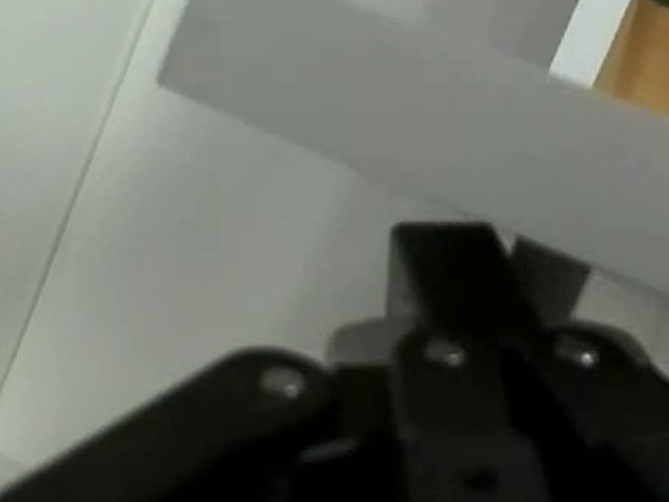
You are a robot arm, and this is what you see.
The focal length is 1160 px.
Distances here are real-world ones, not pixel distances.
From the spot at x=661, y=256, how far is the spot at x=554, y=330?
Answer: 0.015 m
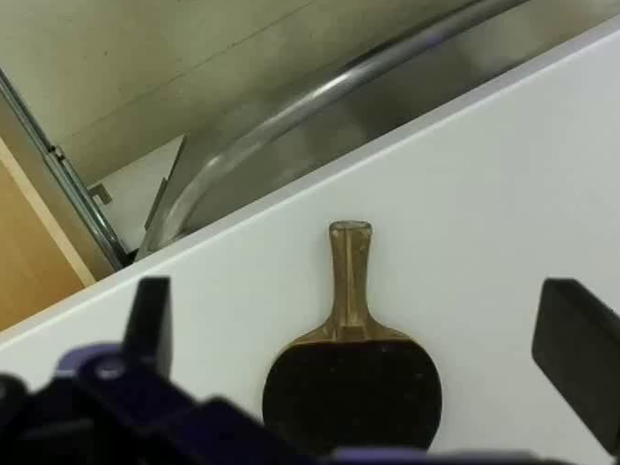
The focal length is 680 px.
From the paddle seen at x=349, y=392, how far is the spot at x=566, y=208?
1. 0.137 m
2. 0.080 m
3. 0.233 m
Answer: 3
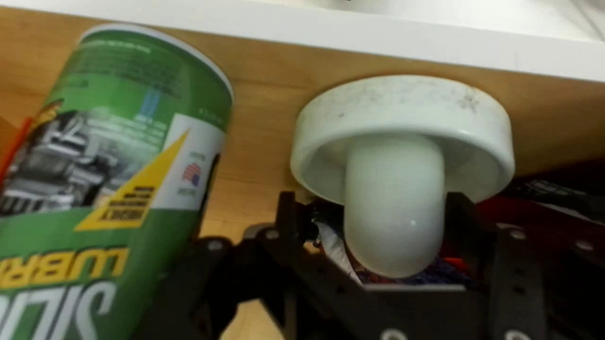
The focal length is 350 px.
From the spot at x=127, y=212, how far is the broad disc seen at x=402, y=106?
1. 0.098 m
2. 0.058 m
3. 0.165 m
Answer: 1
